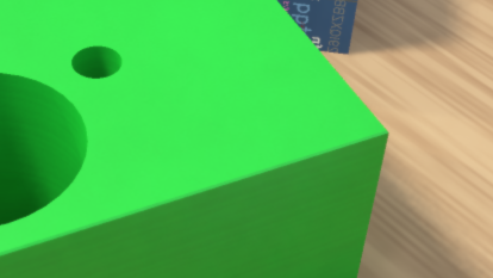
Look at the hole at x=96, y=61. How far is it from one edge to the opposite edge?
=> approximately 1.3 cm
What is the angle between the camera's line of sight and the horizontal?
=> approximately 44 degrees
